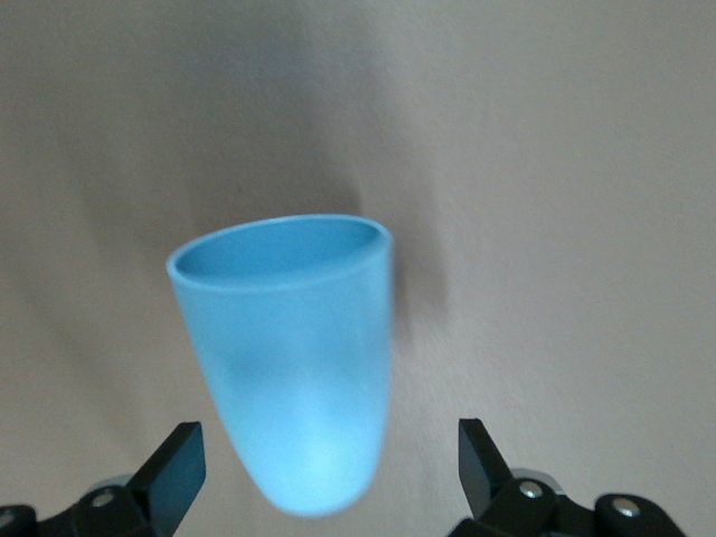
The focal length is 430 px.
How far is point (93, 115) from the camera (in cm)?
18.3
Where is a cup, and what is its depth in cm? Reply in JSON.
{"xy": [284, 297], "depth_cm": 12.7}
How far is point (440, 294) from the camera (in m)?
0.207
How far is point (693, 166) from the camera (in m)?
0.195
